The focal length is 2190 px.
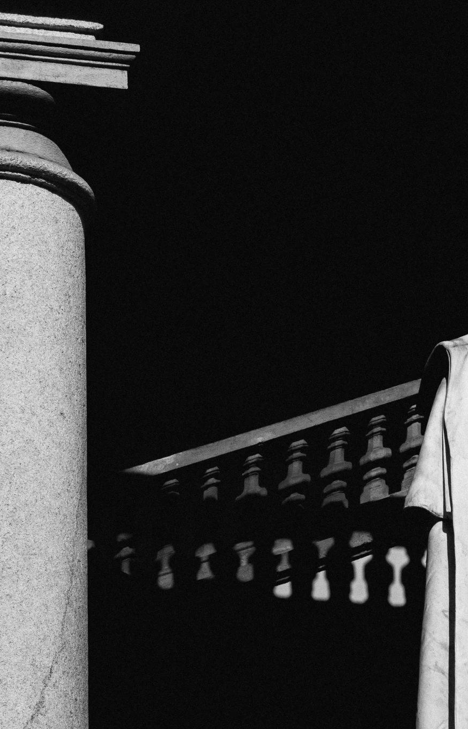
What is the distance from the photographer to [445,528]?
23.9 ft

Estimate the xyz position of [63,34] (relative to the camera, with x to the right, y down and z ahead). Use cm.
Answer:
(-56, -108, 717)

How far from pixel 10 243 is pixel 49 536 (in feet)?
3.01

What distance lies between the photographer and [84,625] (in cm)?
667

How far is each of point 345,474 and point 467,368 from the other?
2553 mm

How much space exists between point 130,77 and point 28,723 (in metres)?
2.29

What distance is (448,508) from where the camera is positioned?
728cm

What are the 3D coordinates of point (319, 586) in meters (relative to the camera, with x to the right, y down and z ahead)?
(0.42, 1.08, 10.79)

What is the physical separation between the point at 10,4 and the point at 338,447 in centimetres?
357

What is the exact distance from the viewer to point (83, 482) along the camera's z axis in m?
6.77

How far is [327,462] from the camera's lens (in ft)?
33.8

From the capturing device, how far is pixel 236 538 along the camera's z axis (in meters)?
10.0

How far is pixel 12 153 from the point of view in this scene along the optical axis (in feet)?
22.5

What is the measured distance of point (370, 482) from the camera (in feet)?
32.9

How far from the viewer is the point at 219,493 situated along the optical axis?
10139mm

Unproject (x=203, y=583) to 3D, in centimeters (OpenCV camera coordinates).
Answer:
(-14, 98, 988)
